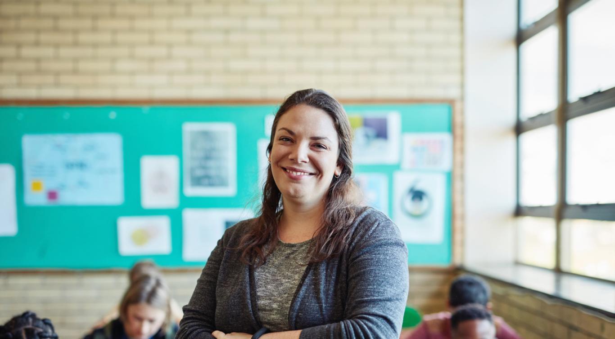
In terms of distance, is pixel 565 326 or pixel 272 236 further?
pixel 565 326

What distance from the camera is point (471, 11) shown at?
12.9ft

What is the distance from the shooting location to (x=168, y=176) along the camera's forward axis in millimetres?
3828

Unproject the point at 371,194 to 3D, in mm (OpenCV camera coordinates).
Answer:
(463, 185, 3855)

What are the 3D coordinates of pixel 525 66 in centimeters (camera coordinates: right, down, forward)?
(161, -76, 391)

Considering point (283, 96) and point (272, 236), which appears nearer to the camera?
point (272, 236)

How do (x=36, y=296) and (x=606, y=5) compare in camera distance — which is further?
(x=36, y=296)

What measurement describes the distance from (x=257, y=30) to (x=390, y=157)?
1.33 m

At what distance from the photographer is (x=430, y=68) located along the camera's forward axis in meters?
3.88

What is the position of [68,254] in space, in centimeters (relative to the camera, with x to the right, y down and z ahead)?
(-172, 61, 382)

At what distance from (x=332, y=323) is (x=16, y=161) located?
11.3ft

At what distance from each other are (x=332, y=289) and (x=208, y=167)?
9.09ft

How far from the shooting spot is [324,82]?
3.86 m

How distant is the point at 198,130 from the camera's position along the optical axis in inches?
151

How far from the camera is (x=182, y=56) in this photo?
3.85 metres

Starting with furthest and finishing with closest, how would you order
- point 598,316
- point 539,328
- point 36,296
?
point 36,296 → point 539,328 → point 598,316

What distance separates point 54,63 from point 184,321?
3.15 metres

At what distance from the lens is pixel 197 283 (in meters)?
1.38

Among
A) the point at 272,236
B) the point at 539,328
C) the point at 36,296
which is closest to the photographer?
the point at 272,236

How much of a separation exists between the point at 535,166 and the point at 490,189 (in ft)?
1.23

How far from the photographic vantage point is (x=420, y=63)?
3879mm

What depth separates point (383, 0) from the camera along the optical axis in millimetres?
3881

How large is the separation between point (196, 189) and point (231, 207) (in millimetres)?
284
